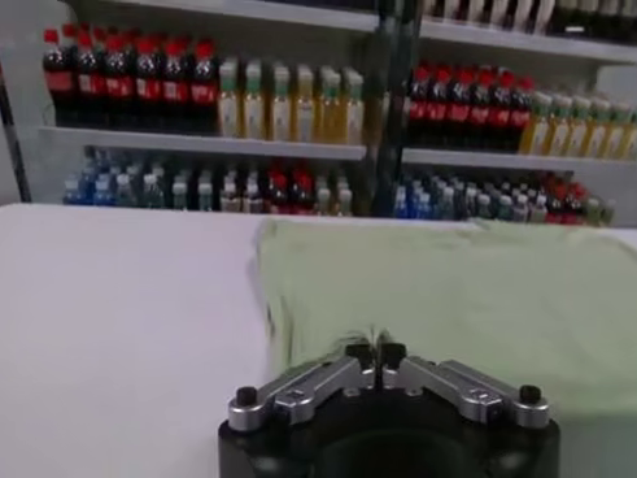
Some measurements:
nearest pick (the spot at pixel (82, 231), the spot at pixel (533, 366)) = spot at pixel (533, 366)
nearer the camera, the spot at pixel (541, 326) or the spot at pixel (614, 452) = spot at pixel (614, 452)
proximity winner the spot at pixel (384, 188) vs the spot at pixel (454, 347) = spot at pixel (454, 347)
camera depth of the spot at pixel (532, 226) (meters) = 0.629
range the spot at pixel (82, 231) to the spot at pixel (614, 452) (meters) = 0.557
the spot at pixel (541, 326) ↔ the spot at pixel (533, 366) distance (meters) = 0.071
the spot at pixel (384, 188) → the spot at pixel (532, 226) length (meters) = 0.631
